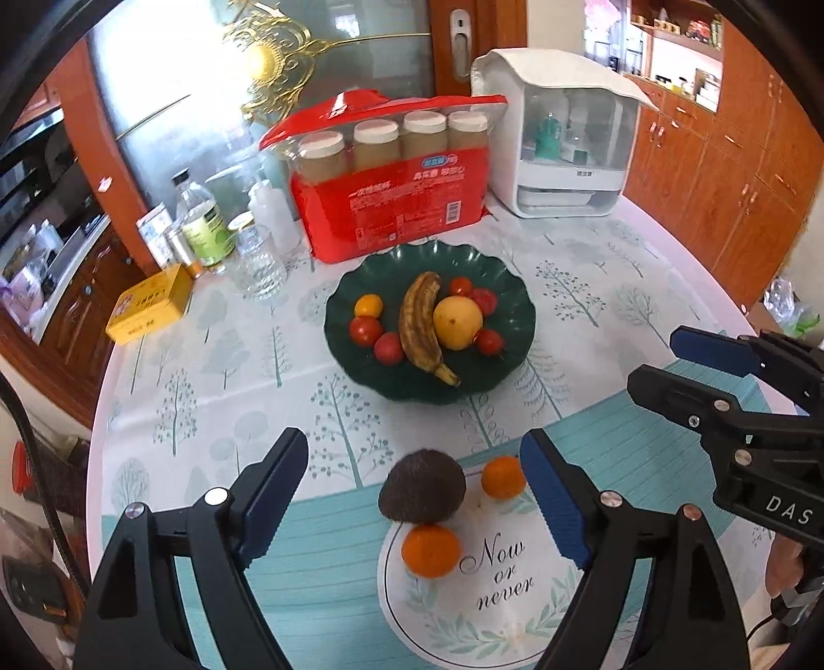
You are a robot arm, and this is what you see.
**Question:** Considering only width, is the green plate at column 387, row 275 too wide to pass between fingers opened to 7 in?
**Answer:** yep

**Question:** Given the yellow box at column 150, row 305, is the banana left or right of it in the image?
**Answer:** right

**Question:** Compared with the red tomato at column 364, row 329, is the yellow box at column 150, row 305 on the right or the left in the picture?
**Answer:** left

